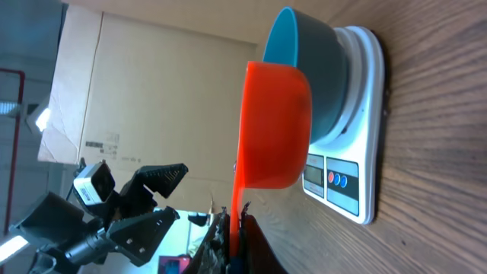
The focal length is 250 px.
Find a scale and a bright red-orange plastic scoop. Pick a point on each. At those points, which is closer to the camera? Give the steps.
Scale: at (338, 174), depth ≈ 28.5 cm
Bright red-orange plastic scoop: at (276, 100), depth ≈ 9.3 cm
Comparison: 9.3 < 28.5
Closer to the camera: bright red-orange plastic scoop
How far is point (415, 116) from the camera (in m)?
0.214
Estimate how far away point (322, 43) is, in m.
0.234
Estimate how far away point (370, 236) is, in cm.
25.0
